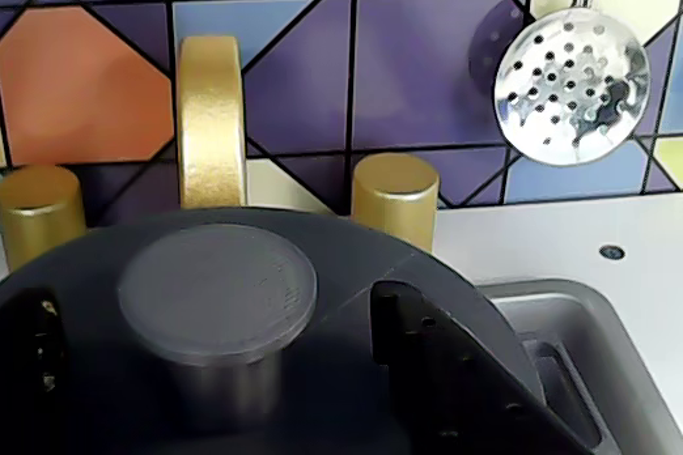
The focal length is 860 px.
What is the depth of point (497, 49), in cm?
29.2
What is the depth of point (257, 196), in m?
0.31
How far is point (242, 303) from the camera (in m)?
0.11
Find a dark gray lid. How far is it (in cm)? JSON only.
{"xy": [219, 294], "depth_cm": 11.4}
